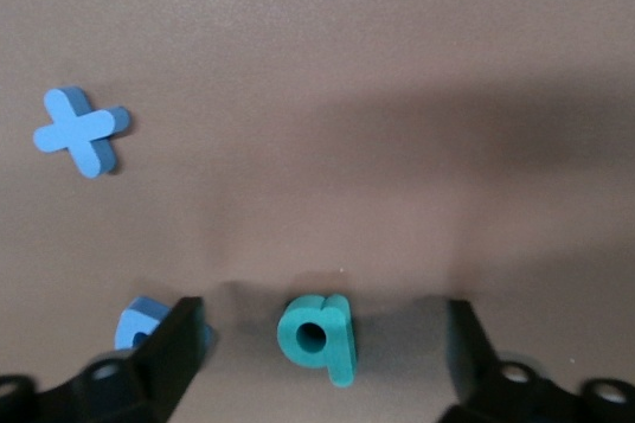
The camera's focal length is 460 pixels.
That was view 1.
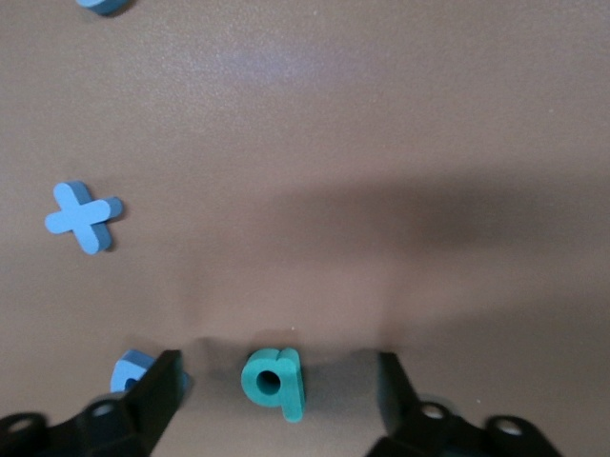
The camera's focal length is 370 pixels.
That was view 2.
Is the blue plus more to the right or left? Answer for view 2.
Left.

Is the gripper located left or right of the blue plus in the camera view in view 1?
Right.

